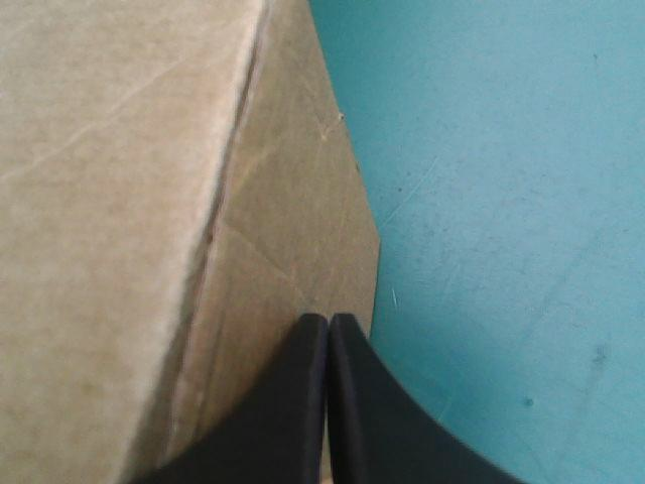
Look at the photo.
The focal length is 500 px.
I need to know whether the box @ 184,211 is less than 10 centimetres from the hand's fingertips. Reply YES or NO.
YES
